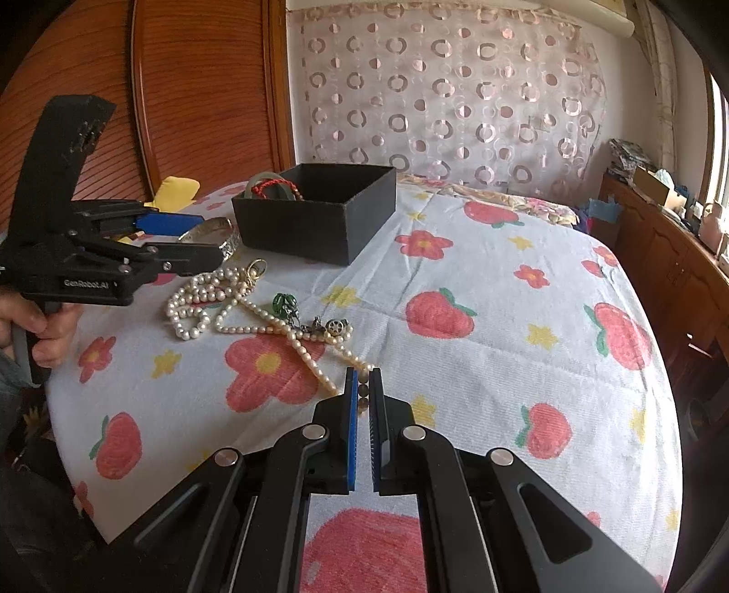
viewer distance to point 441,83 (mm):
1423
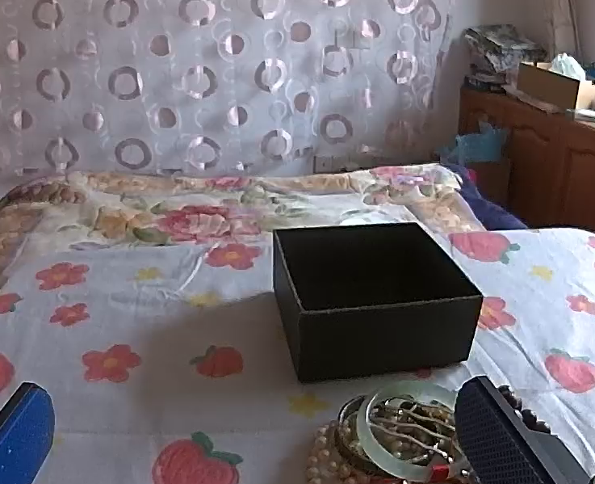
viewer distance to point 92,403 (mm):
293
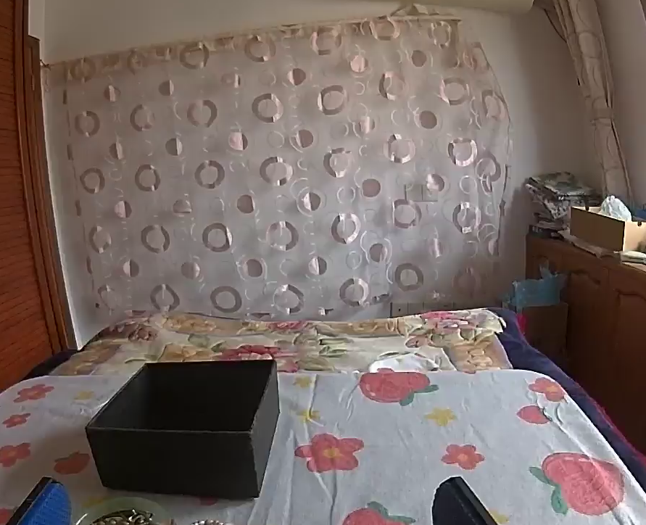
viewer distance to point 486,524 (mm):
75
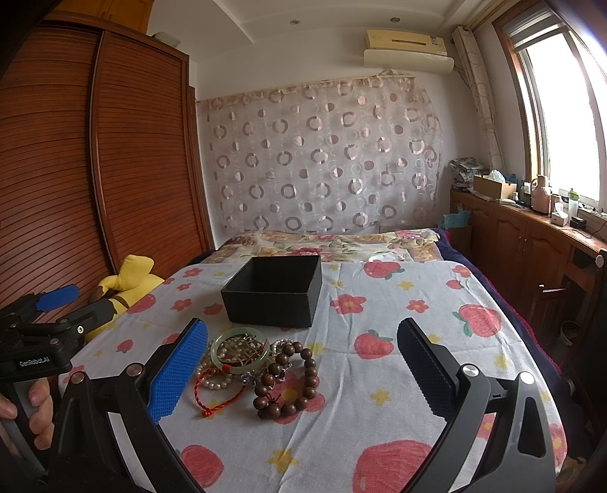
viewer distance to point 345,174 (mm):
2046
